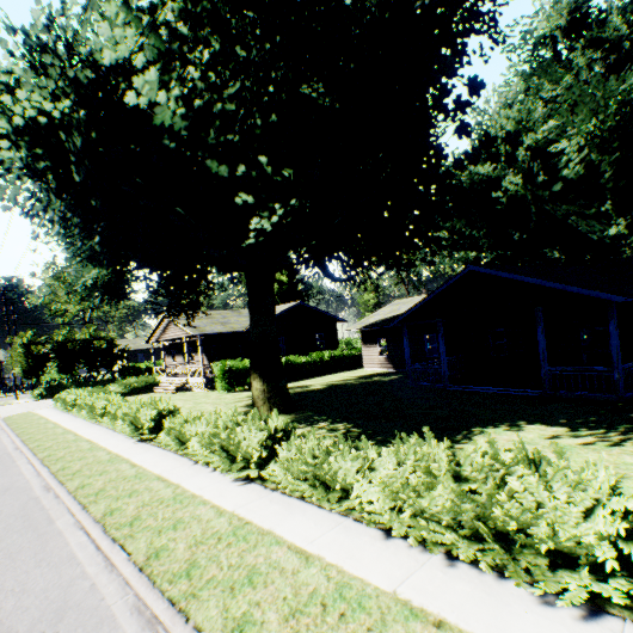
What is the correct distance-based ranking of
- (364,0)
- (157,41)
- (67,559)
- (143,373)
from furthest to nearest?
(143,373) → (364,0) → (157,41) → (67,559)

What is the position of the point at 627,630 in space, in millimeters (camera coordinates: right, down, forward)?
(3219, 3248, 3658)

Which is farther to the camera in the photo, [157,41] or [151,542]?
[157,41]

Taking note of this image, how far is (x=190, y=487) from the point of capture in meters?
9.17

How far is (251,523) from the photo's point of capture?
6943 mm

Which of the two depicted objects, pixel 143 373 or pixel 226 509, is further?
pixel 143 373

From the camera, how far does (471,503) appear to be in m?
4.99

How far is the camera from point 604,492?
4422 millimetres

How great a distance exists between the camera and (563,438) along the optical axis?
32.2 ft

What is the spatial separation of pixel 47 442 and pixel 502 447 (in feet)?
59.1

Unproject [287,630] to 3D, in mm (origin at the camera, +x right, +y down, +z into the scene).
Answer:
(-336, 3658, 4234)

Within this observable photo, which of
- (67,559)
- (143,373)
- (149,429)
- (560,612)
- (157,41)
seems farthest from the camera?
(143,373)

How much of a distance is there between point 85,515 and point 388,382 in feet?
59.3

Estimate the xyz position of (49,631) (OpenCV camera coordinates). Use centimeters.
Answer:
(-350, 415, 487)

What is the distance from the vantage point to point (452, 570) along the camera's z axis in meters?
4.93

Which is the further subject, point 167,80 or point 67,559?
point 167,80

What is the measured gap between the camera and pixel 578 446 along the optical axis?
9182mm

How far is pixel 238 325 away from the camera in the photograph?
107ft

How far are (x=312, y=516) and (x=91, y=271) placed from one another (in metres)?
16.3

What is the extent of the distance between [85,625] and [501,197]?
32056 mm

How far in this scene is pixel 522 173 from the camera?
28178 millimetres

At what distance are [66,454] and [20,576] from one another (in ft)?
29.0

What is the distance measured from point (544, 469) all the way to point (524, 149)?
31483mm
